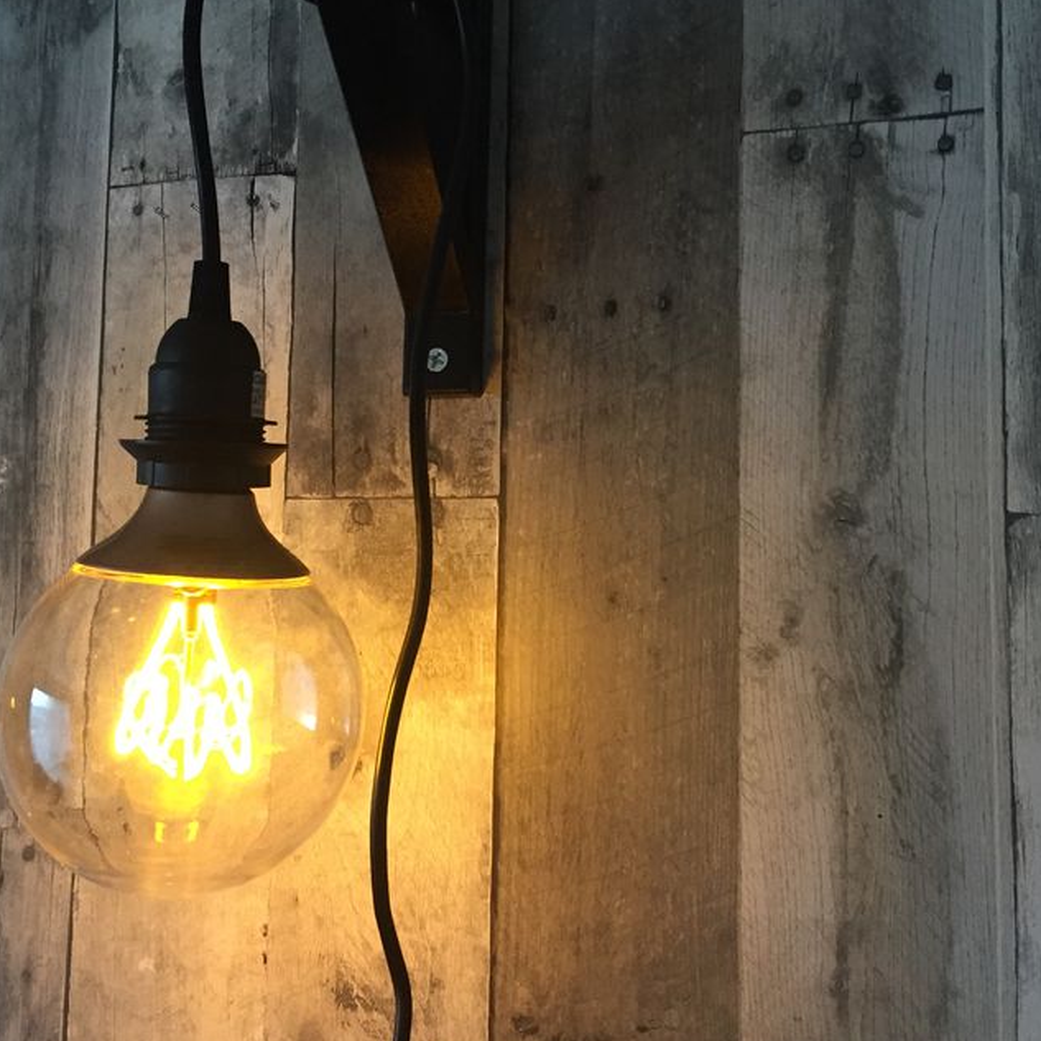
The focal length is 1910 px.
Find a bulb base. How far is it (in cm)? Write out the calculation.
Position in the image: (194, 543)
Opposite edges: (84, 551), (303, 563)
Size in the image = √((303 - 84)² + (563 - 551)²) = 219 px
Physical size ≈ 7.4 cm
Distance from the camera = focal length × physical size / size in the image = 1910 × 7.4 / 219 = 64.5 cm
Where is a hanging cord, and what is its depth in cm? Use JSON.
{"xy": [415, 370], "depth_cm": 67.1}
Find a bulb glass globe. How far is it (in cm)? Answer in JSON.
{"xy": [178, 721], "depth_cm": 64.5}
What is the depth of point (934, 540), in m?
0.702
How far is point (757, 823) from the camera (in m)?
0.707
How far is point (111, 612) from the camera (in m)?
0.641
